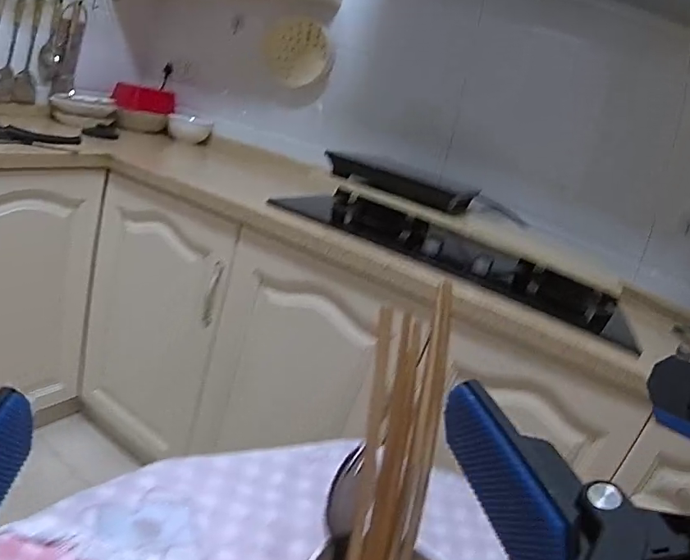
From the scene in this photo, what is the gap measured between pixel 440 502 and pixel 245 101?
1419 millimetres

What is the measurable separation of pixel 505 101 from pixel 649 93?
40.5 centimetres

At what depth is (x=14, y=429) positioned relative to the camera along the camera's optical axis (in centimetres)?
9.1

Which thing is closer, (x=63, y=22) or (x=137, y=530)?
(x=137, y=530)

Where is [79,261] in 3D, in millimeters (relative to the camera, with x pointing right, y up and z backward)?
(-637, 41, -1099)

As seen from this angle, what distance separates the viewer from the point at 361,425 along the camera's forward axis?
2.968 ft

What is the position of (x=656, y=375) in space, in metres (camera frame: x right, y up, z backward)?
(0.115, -0.035, -0.155)

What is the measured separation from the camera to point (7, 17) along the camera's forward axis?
43.47 inches

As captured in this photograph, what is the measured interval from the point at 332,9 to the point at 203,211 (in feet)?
2.68

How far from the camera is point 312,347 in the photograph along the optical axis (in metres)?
0.92

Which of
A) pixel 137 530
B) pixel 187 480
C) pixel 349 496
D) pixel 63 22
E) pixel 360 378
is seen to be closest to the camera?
pixel 349 496

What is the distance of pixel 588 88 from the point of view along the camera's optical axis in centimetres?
113.2

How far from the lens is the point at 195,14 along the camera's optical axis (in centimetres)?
155.2

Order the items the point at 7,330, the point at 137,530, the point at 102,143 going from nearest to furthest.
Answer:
the point at 137,530 → the point at 7,330 → the point at 102,143

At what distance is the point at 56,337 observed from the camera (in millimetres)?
1122

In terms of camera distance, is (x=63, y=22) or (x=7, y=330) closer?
(x=7, y=330)

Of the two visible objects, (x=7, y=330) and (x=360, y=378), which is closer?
(x=360, y=378)

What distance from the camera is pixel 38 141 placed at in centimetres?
92.0

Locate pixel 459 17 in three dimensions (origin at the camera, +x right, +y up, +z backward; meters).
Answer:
(0.345, 0.698, -1.227)

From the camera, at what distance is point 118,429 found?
3.990 ft

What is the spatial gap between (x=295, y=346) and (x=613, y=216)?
34.22 inches

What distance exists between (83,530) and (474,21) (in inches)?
54.38

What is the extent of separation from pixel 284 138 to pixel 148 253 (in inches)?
25.39
